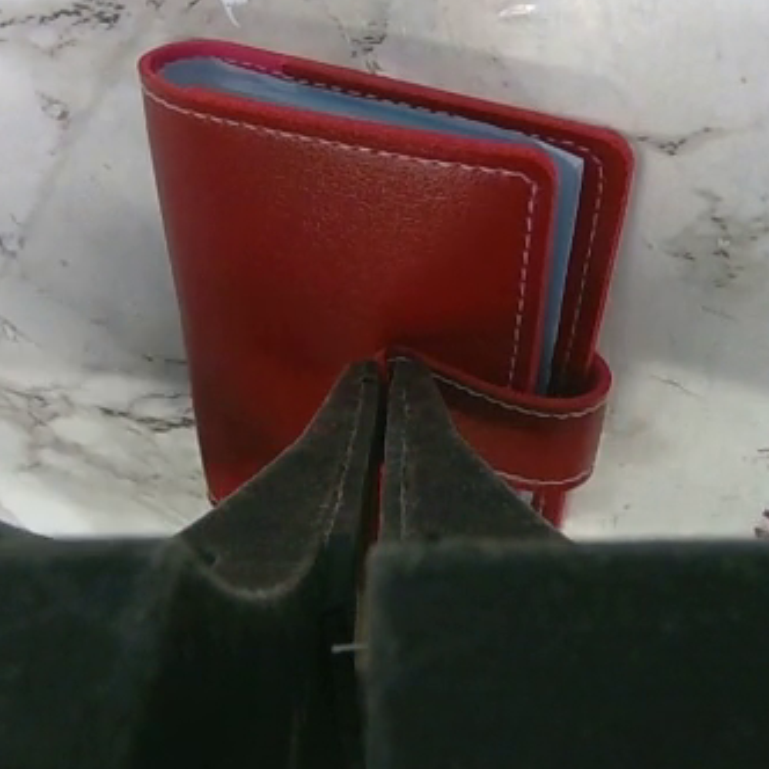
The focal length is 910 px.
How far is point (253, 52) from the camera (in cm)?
14.9
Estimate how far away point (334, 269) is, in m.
0.145
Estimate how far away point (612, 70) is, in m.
0.128
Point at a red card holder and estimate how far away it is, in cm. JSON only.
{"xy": [334, 242], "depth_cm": 14.2}
